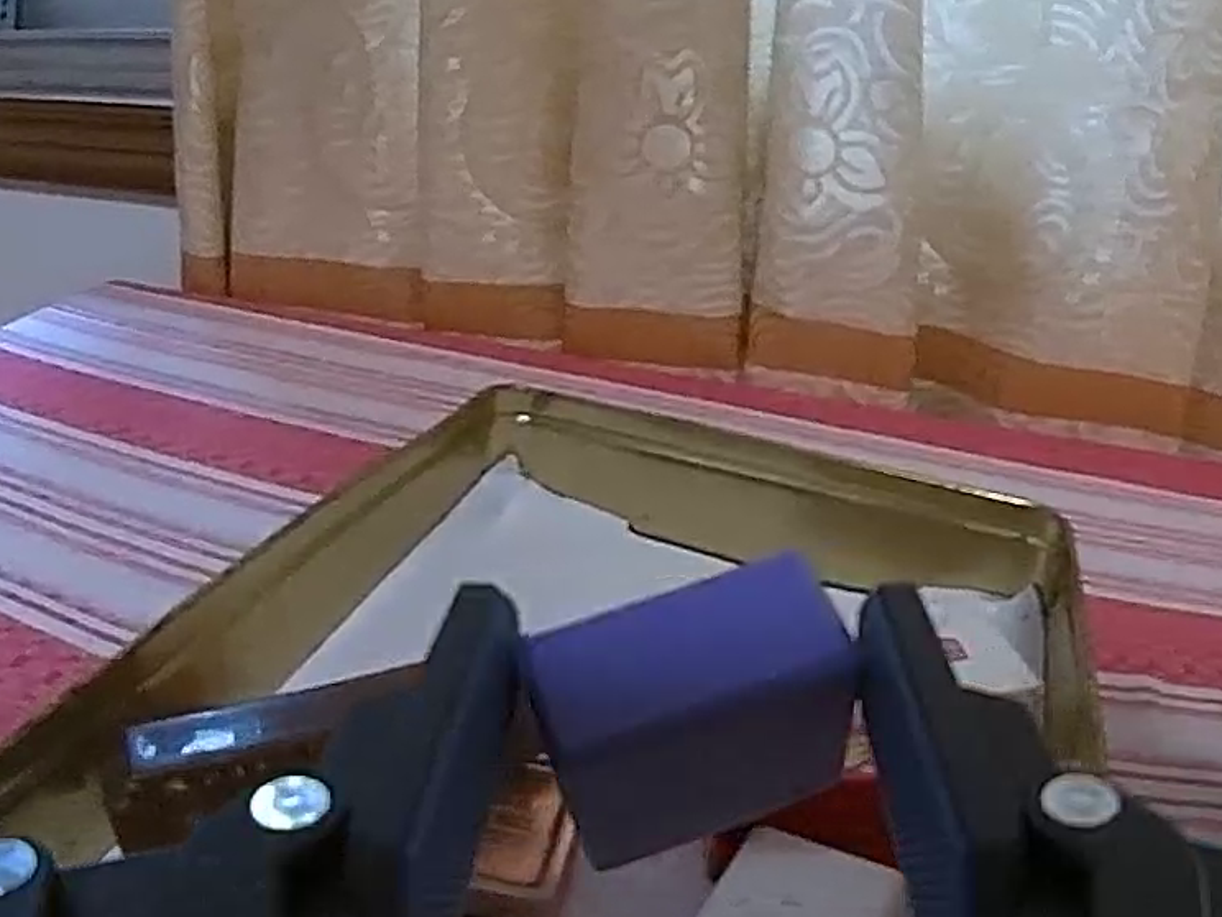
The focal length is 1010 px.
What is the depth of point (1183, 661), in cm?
31.6
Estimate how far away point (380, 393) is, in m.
0.458
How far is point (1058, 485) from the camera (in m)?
0.451
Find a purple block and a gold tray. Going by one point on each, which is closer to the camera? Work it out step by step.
Purple block: pixel (690, 714), depth ≈ 10.8 cm
Gold tray: pixel (690, 483), depth ≈ 33.9 cm
Comparison: 10.8 < 33.9
Closer to the camera: purple block
